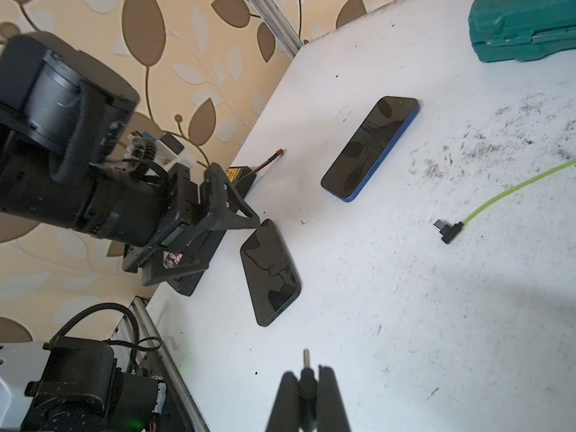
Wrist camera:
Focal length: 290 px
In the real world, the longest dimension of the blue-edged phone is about 5.7 in.
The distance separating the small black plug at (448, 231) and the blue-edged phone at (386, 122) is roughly 6.8 in.
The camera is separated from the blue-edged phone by 14.4 in.
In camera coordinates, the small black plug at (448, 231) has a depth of 9.9 in.
